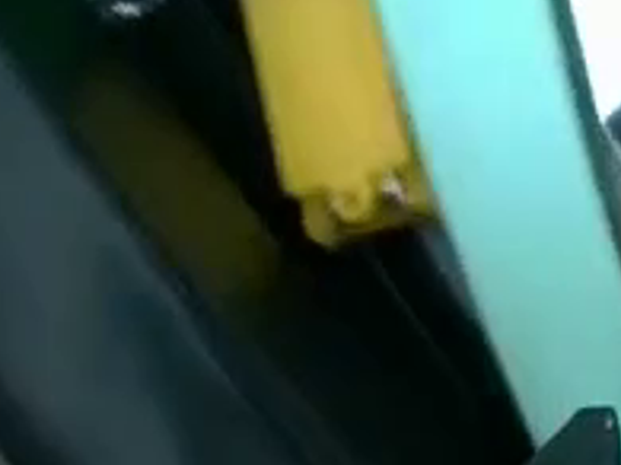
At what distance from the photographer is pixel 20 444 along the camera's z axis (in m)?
0.114

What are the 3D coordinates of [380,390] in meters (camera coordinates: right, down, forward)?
(0.008, 0.019, 0.123)

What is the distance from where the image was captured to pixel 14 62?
0.372 feet

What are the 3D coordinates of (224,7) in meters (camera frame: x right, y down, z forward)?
(-0.011, -0.031, 0.152)

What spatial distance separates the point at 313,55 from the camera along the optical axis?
5.05 inches

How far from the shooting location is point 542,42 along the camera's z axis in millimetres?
112

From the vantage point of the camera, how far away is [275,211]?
13.5 centimetres

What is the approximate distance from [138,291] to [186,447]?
1.6 centimetres

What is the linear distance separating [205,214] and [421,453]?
0.119 feet

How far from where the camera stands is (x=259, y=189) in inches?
5.32

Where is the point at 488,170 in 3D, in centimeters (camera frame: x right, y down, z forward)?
(2.0, -0.7, 11.7)

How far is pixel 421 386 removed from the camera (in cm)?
13.0

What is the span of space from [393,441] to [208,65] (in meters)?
0.059

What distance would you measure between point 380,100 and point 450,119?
1.0cm

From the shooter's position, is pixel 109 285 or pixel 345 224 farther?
pixel 345 224

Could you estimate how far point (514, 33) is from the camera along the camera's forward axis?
0.372ft

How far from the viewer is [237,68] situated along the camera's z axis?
147 mm

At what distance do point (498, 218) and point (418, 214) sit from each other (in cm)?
1.7
